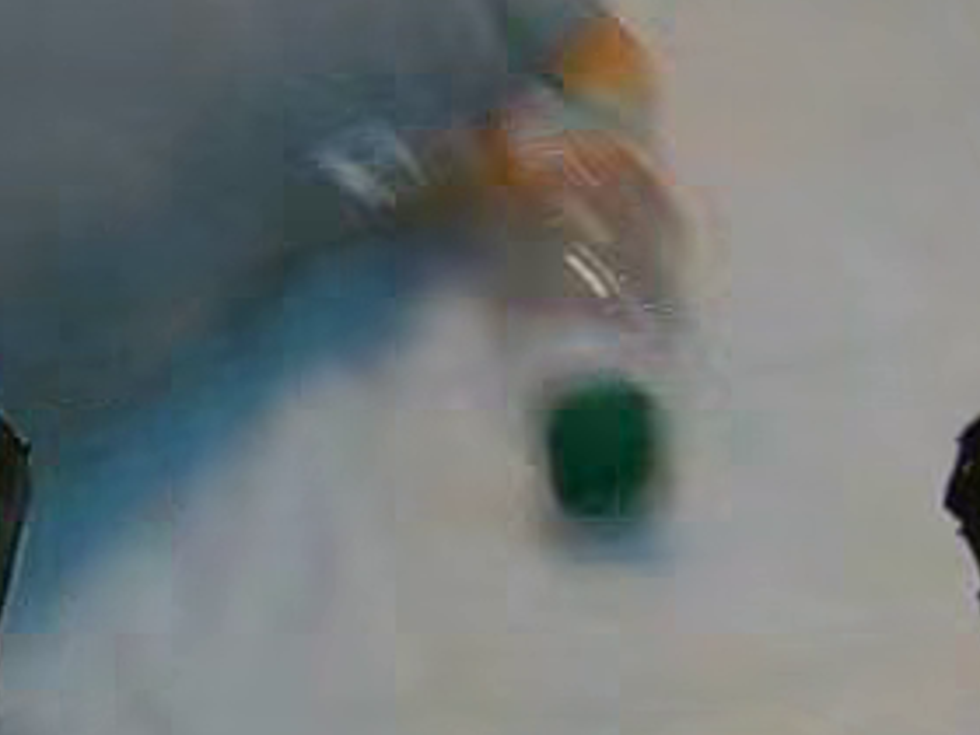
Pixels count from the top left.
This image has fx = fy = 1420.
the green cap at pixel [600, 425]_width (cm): 2.6
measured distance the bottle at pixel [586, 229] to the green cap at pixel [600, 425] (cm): 7.9
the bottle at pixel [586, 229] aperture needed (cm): 5.2
